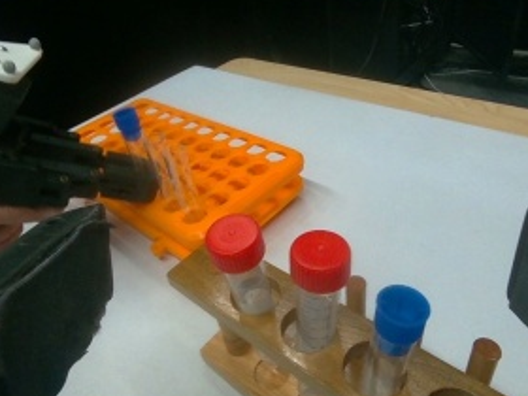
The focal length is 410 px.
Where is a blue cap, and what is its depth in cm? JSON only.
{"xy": [402, 304], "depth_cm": 12.8}
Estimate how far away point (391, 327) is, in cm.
12.3
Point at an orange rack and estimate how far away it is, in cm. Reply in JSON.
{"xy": [246, 168], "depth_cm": 33.1}
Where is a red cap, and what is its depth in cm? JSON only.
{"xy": [319, 249], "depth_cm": 13.7}
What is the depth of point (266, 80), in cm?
63.2
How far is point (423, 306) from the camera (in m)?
0.13
